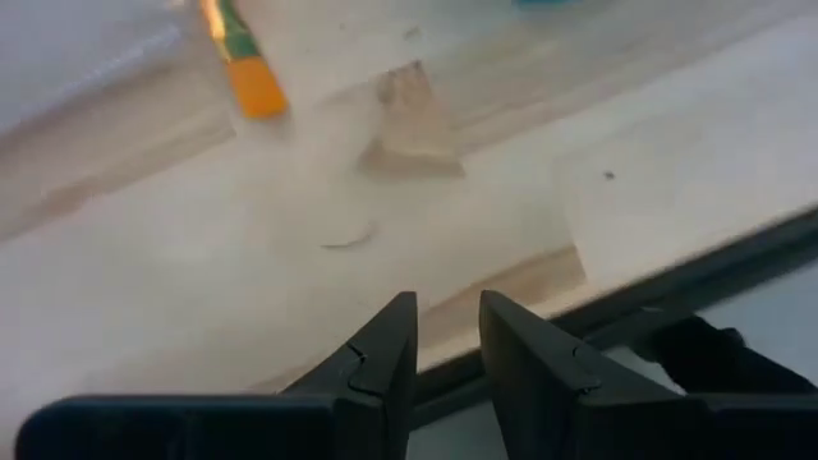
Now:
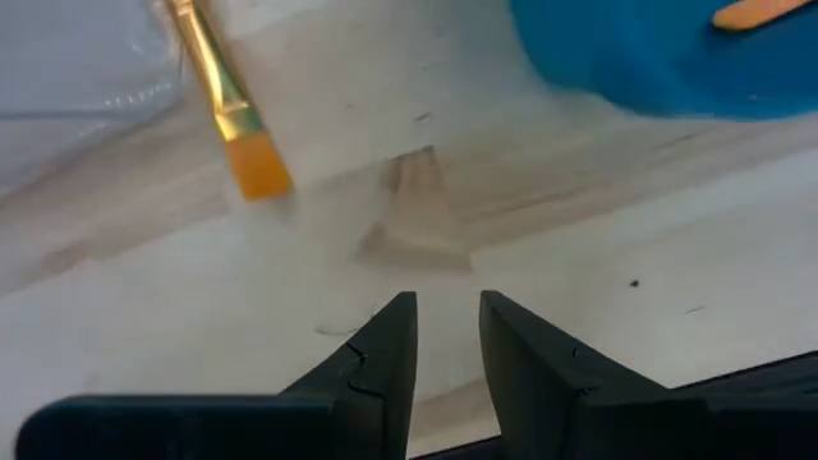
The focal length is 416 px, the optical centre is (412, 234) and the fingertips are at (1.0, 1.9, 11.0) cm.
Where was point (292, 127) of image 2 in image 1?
[287, 50]
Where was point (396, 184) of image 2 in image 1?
[388, 98]
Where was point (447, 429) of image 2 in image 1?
[449, 340]
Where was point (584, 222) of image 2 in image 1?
[561, 121]
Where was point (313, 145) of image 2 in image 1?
[308, 66]
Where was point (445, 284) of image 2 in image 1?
[438, 190]
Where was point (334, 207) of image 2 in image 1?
[330, 125]
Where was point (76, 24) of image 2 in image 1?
out of view
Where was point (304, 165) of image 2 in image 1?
[299, 85]
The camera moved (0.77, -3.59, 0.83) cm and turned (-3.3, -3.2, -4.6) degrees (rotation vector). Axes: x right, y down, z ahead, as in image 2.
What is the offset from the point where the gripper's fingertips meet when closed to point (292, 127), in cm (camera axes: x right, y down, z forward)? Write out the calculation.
Same point in image 1: (287, 50)
Lens distortion: small
With the camera's turn undone = (287, 50) rotated by (3.3, 3.2, 4.6) degrees = (325, 15)
Disparity in y = 15 − 127 = -112 px
Pixels from centre = 15 − 234 = -219 px
Depth = (focal length × move down − pixels from centre × move ahead) / disparity = (416 × (-3.59) − (-219) × 0.83) / (-112) = (-1493.44 − (-181.77)) / (-112) = -1311.67 / (-112) = 11.7 cm
Right of the camera = (x − centre x) × depth / focal length = (292 − 412) × 11.7 / 416 = -3.4 cm
Down from the camera = (y − centre y) × depth / focal length = (127 − 234) × 11.7 / 416 = -3.0 cm
Offset = (right, down, depth) − fingertips = (-3.4, -3.0, 11.7) − (1.0, 1.9, 11.0) = (-4.4, -4.9, 0.7) cm
Would closing now pinch that exact spot? no
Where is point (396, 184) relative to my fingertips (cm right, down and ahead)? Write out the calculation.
Same point in image 1: (388, 98)
Lens distortion: small
With the camera's turn undone = (388, 98) rotated by (3.3, 3.2, 4.6) degrees = (423, 71)
Disparity in y = 71 − 184 = -113 px
Pixels from centre = 71 − 234 = -163 px
Depth = (focal length × move down − pixels from centre × move ahead) / disparity = (416 × (-3.59) − (-163) × 0.83) / (-113) = (-1493.44 − (-135.29)) / (-113) = -1358.15 / (-113) = 12.0 cm
Right of the camera = (x − centre x) × depth / focal length = (396 − 412) × 12.0 / 416 = -0.5 cm
Down from the camera = (y − centre y) × depth / focal length = (184 − 234) × 12.0 / 416 = -1.4 cm
Offset = (right, down, depth) − fingertips = (-0.5, -1.4, 12.0) − (1.0, 1.9, 11.0) = (-1.5, -3.3, 1.0) cm
Would closing now pinch that exact spot? no
